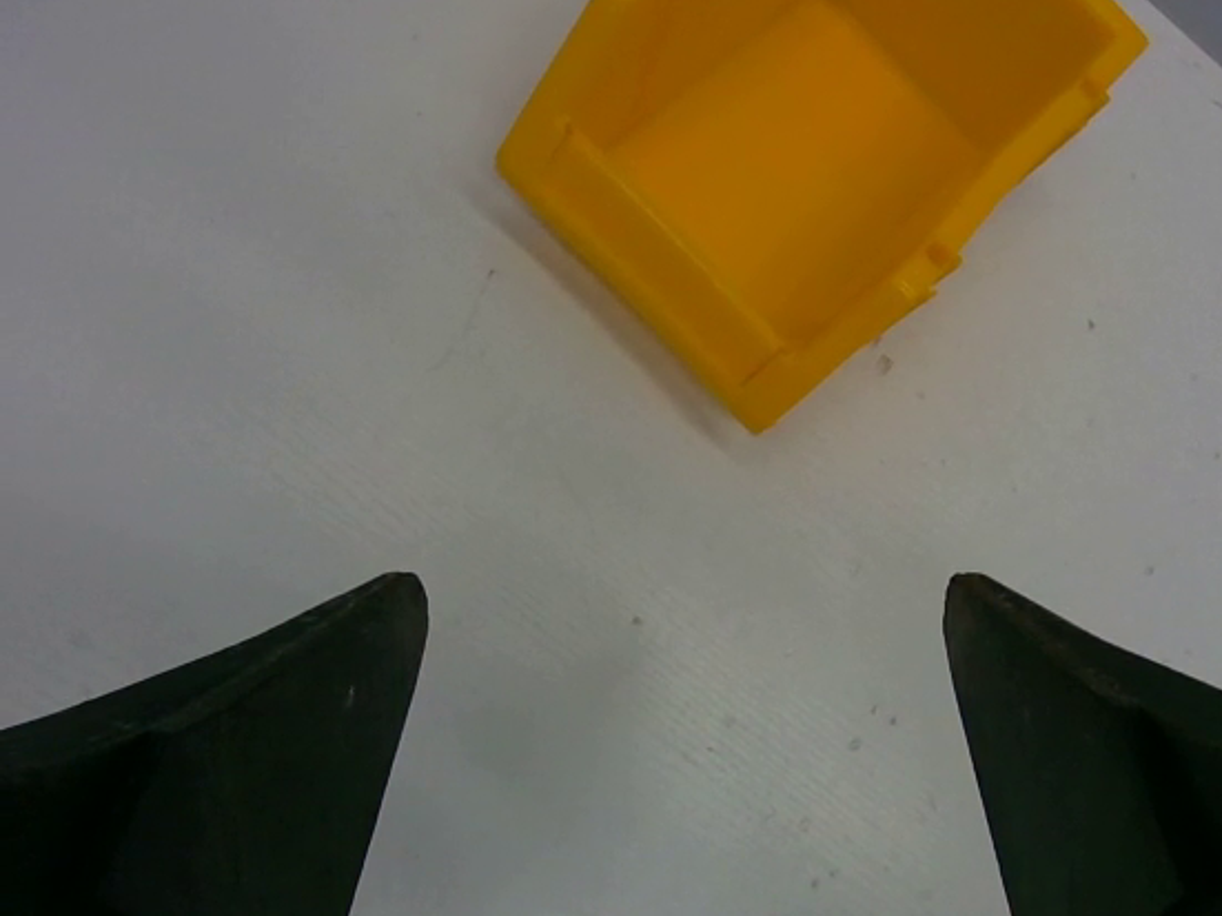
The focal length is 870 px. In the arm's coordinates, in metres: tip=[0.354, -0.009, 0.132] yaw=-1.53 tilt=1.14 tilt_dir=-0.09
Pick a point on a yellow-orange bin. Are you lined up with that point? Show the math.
Yellow-orange bin: at (770, 140)
Going straight down, the gripper lands at: (579, 684)
Offset right in the image ≈ 0.061 m
Offset up in the image ≈ 0.200 m
Image right, in the arm's axes = (cos(yaw), sin(yaw)) = (cos(-1.53), sin(-1.53)) = (0.041, -0.999)
Image up, in the arm's axes = (-sin(yaw), cos(yaw)) = (0.999, 0.041)
Move = offset right × image right + offset up × image up = 0.061 × (0.041, -0.999) + 0.200 × (0.999, 0.041) = (0.202, -0.053) m
Goal = tip + move = (0.354, -0.009) + (0.202, -0.053) = (0.556, -0.062) m
Length of the move = √(0.202² + (-0.053)²) = 0.209 m
Lined up (within 0.02 m)? 0.209 ≥ 0.02, so no
